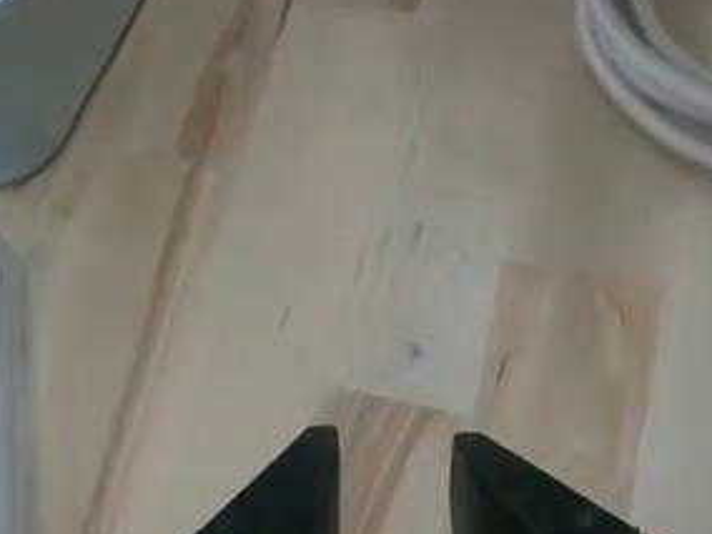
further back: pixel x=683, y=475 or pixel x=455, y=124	pixel x=455, y=124
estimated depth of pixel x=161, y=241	10.1 in
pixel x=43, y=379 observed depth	9.6 in
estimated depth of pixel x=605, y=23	9.9 in
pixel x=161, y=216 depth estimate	10.2 in
